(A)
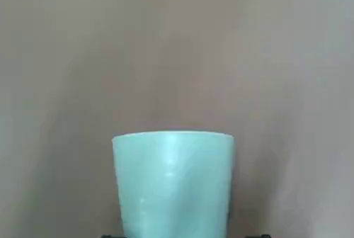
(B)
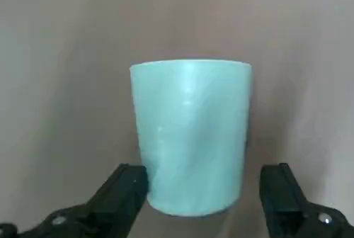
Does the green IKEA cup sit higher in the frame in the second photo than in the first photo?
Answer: yes
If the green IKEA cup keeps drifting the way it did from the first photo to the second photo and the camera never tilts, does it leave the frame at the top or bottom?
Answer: top
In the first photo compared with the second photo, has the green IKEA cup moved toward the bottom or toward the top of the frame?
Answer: toward the bottom
